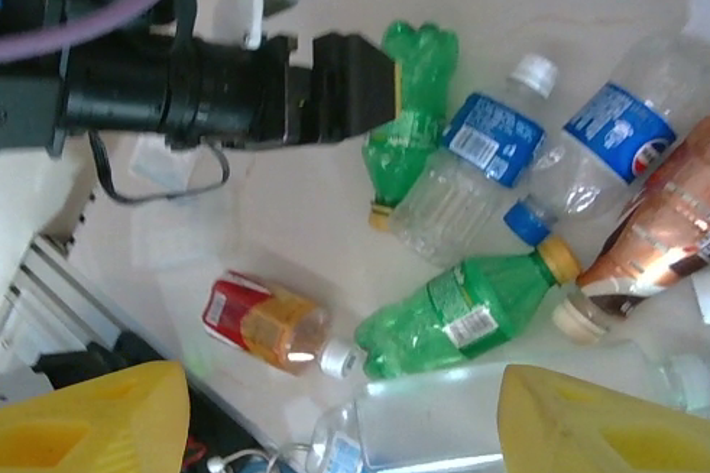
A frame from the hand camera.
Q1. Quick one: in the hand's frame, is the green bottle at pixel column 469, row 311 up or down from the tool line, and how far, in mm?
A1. In the gripper's frame, the vertical correction needed to align with the green bottle at pixel column 469, row 311 is 164 millimeters down.

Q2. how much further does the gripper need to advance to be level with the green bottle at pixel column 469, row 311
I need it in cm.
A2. Still 22.4 centimeters.

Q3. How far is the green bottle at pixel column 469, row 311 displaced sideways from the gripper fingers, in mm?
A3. For the green bottle at pixel column 469, row 311: 83 millimeters right.

